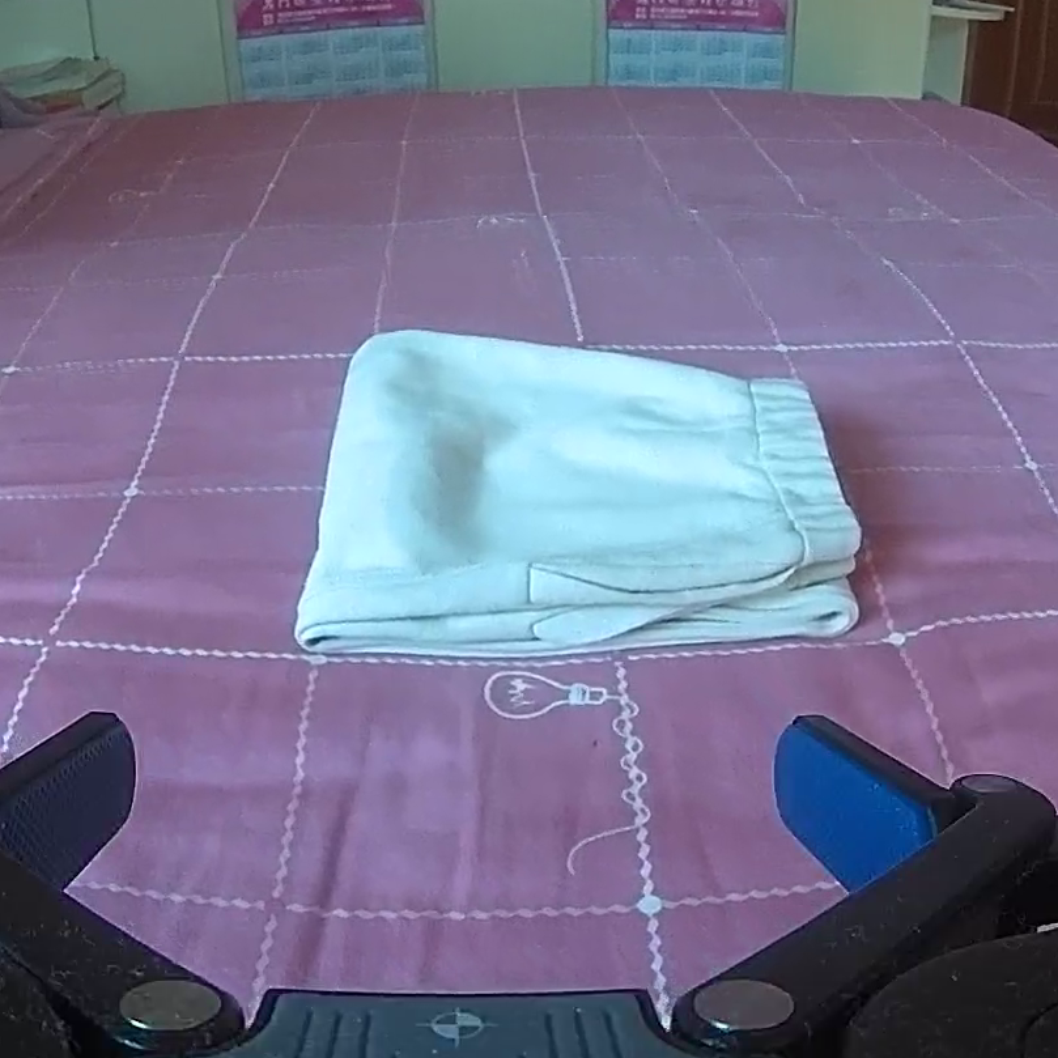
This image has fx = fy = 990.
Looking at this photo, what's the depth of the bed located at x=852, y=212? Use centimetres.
95.5 centimetres
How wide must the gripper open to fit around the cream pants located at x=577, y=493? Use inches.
11.5 inches
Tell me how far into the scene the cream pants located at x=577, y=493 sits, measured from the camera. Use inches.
21.4 inches
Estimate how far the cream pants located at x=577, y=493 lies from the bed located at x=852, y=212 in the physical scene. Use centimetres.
61.5 centimetres
